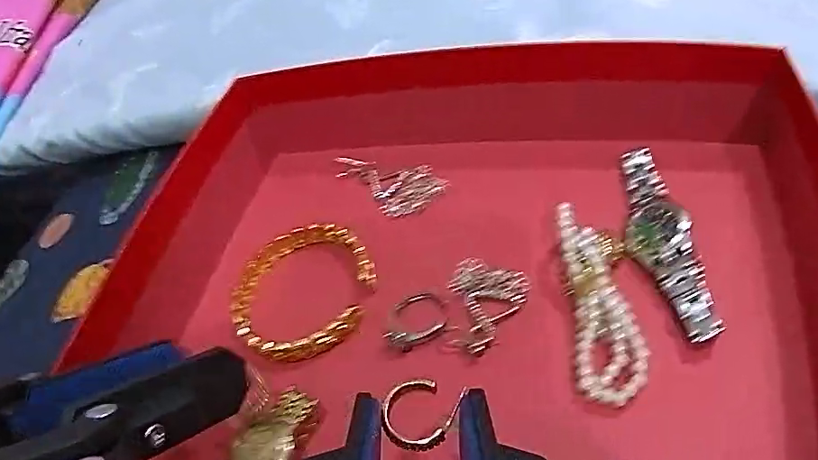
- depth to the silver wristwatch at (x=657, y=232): 7.0 inches.
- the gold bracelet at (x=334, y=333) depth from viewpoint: 7.6 inches.
